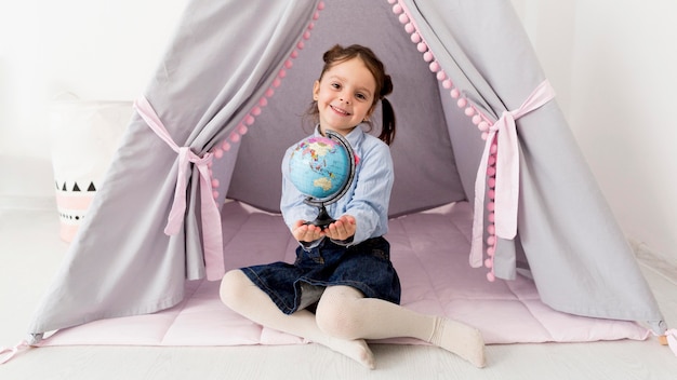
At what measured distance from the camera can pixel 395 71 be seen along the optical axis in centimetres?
253

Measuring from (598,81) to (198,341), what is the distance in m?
1.98

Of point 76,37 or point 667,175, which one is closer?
point 667,175

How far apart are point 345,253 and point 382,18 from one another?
1.27 metres

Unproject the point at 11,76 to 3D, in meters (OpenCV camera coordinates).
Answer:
(-1.68, -0.59, 3.00)

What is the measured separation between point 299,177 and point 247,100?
40 centimetres

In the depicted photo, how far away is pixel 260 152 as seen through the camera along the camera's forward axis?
2602 mm

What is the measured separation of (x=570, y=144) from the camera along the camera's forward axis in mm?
1501

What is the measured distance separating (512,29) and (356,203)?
604 mm

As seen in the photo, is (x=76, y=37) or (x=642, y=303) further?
(x=76, y=37)

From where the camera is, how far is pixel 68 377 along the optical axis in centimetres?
131

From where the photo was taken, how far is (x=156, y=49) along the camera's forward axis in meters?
2.96

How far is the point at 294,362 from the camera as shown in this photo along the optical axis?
54.5 inches

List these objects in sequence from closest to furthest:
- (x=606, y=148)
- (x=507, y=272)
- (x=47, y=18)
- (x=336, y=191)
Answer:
(x=336, y=191) → (x=507, y=272) → (x=606, y=148) → (x=47, y=18)

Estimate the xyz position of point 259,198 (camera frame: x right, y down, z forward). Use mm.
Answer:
(-362, 37, 2660)

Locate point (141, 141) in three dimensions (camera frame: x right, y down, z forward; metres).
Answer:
(-0.53, -0.13, 1.57)

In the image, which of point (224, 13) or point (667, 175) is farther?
point (667, 175)

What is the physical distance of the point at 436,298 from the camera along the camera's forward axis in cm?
173

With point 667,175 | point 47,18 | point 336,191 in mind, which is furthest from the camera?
point 47,18

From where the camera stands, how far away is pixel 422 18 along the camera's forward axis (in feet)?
5.19

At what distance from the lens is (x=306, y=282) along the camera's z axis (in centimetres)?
154

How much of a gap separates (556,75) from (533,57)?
1.41 metres

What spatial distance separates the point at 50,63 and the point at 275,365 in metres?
2.35
